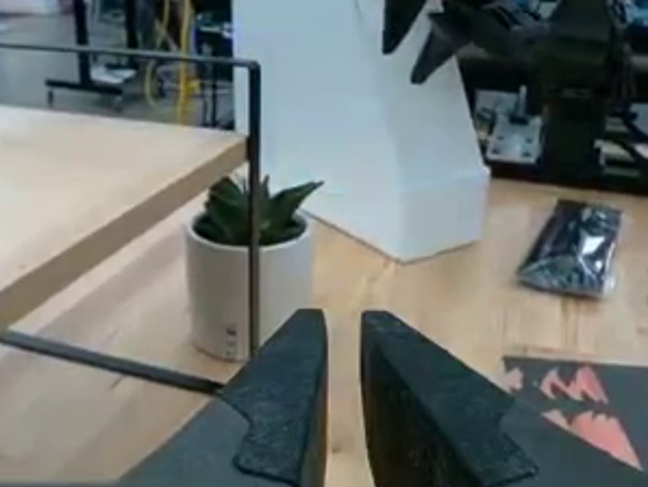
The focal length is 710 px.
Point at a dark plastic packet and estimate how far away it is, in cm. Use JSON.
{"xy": [566, 268], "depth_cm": 51.8}
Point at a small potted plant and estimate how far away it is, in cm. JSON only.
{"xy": [218, 233], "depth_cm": 41.3}
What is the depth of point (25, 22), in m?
4.488
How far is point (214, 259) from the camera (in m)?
0.395
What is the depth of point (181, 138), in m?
0.330
